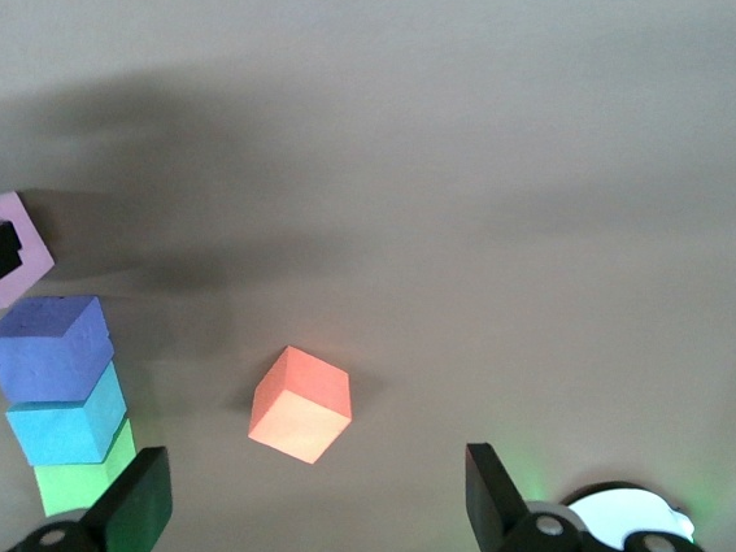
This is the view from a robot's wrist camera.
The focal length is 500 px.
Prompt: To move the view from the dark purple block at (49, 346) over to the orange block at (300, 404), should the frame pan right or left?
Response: right

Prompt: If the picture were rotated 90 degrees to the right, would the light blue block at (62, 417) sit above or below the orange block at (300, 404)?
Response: above

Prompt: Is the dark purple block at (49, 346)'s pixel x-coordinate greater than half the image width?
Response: no

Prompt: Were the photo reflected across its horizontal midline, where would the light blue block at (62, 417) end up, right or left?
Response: left

